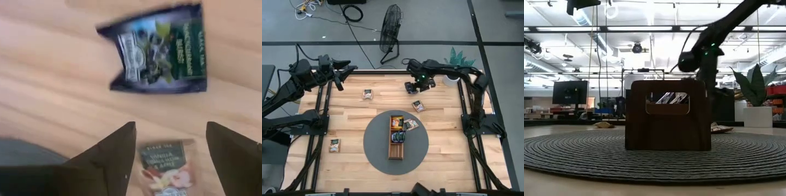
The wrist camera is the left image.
The hand-frame displacement from the fingertips to the dark blue sachet at [160, 50] is 0.7 cm to the left, 4.4 cm up and 3.3 cm forward.
